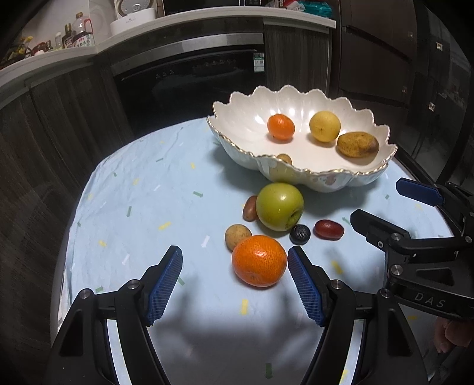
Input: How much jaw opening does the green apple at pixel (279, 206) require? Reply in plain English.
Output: The green apple at pixel (279, 206) measures 4.8 cm across.
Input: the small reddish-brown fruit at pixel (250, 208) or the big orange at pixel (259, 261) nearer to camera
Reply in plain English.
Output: Comparing the small reddish-brown fruit at pixel (250, 208) and the big orange at pixel (259, 261), the smaller distance from the camera belongs to the big orange.
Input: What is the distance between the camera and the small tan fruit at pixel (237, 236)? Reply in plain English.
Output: By my estimate, the small tan fruit at pixel (237, 236) is 16.5 cm from the camera.
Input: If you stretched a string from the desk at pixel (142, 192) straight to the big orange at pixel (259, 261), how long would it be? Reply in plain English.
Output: The desk at pixel (142, 192) and the big orange at pixel (259, 261) are 19.7 cm apart.
